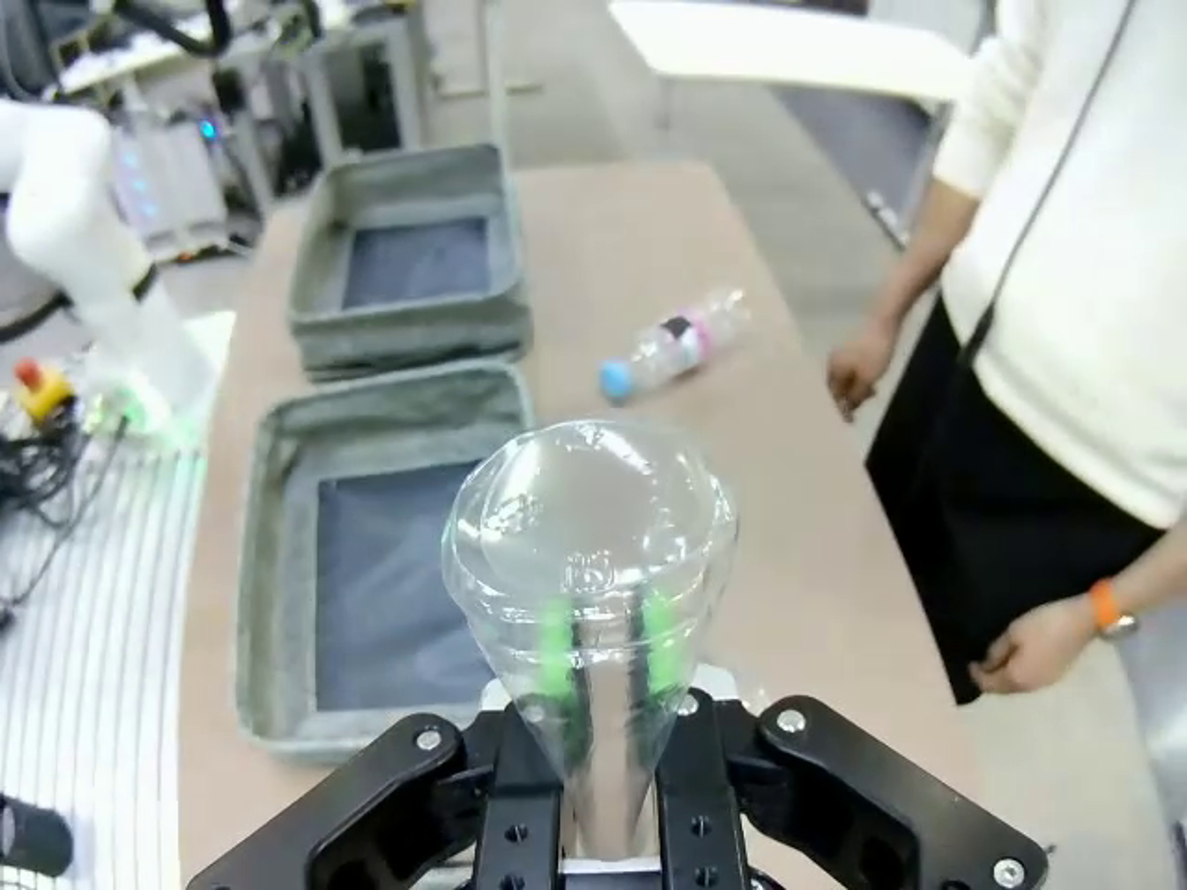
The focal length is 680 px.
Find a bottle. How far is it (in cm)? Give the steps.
Location: (674, 347)
Endpoints: (661, 323), (688, 372)
Apparent span = sqrt((688 - 661)^2 + (372 - 323)^2) = 56 px
Physical span ≈ 5.1 cm
Distance from the camera = focal length * physical span / apparent span = 680 * 5.1 / 56 = 61.9 cm
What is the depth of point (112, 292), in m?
0.623
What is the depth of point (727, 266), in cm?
73.2
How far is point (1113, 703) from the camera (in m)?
1.195
